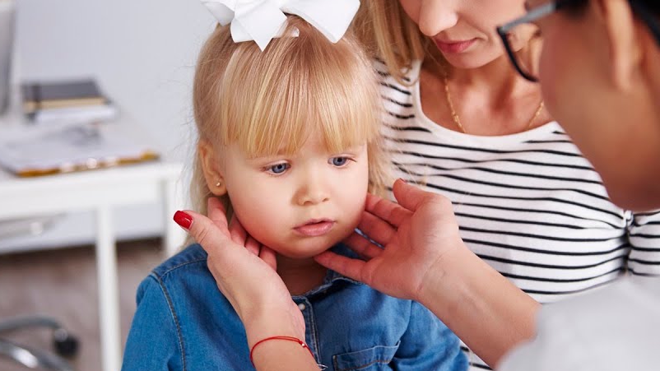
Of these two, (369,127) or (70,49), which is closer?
(369,127)

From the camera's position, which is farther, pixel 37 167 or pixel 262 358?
pixel 37 167

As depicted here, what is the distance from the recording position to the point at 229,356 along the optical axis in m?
1.26

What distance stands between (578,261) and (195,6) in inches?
121

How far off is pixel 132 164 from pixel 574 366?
78.6 inches

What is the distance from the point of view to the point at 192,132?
1.45 m

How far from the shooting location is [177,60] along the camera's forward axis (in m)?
4.15

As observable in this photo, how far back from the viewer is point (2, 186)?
7.77ft

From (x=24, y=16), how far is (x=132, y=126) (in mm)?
1348

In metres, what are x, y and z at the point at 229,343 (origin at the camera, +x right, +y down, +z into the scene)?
(-0.14, 0.22, 1.28)

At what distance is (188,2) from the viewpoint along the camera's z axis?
4113mm

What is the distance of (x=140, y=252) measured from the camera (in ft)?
14.1

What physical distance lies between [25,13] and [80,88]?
1007 mm

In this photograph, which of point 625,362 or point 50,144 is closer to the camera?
point 625,362

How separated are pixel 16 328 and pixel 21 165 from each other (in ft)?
3.65

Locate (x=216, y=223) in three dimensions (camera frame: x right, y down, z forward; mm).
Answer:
(-157, 52, 1280)

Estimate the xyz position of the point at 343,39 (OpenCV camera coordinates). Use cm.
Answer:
(2, -21, 135)

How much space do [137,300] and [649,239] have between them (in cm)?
74

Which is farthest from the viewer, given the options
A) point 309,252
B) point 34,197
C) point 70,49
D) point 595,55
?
point 70,49

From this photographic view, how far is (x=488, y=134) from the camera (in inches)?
58.1

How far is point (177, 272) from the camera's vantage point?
1.30 metres

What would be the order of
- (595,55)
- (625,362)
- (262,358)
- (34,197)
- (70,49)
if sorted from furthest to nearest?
(70,49) → (34,197) → (262,358) → (595,55) → (625,362)

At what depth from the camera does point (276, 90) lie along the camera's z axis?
1.24m
